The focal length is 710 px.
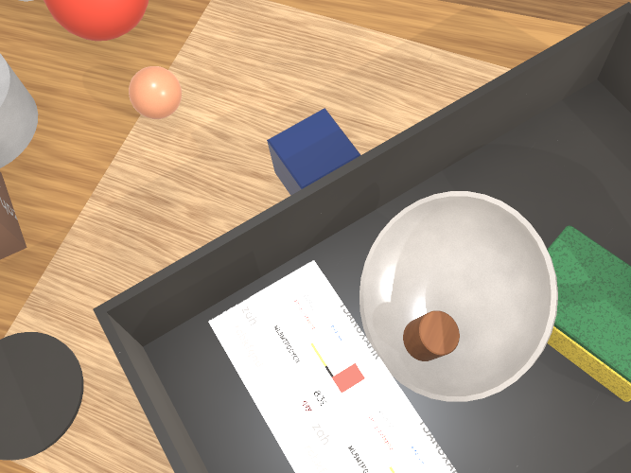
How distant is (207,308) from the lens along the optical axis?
1.587ft

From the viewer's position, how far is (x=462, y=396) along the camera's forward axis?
40.3cm

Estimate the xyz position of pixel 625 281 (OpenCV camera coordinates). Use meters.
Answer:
(0.189, 0.027, 0.432)

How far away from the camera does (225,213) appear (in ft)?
1.698

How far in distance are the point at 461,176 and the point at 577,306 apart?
0.132 metres

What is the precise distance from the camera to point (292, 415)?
14.80 inches

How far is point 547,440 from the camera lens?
0.431m

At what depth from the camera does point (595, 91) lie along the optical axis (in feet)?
1.754

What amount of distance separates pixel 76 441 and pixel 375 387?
208 millimetres

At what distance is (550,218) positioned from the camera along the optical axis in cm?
49.3

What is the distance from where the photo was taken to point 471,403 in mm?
444

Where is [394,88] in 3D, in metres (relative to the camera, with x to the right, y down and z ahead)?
(0.061, -0.115, 0.553)

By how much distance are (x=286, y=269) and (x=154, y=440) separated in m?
0.142

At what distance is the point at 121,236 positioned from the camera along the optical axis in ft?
1.693

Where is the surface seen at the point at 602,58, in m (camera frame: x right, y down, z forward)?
(0.206, -0.128, 0.512)

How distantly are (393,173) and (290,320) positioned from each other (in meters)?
0.134

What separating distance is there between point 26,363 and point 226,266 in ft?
0.515

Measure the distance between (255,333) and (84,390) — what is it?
148 millimetres
